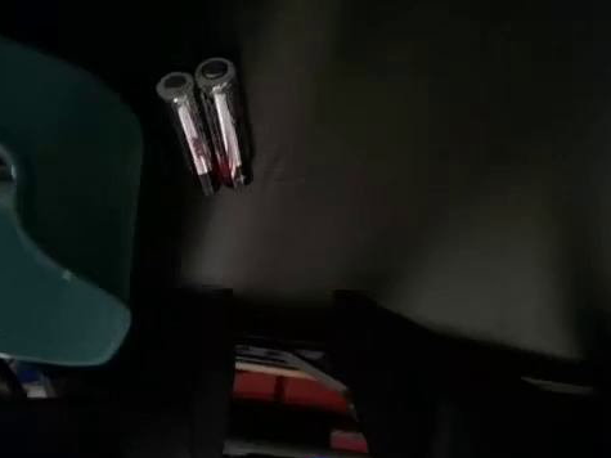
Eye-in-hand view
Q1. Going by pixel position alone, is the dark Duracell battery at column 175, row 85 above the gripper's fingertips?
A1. Yes.

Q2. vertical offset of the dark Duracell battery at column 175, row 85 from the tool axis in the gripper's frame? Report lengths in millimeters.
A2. Go 55 millimeters up.

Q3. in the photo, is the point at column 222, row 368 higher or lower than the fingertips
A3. The point at column 222, row 368 is lower in the photo.

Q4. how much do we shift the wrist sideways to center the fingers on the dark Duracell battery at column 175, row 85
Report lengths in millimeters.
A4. 29 millimeters left, approximately.

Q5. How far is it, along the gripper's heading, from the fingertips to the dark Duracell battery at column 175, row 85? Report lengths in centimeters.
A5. Close to 1.8 centimeters.

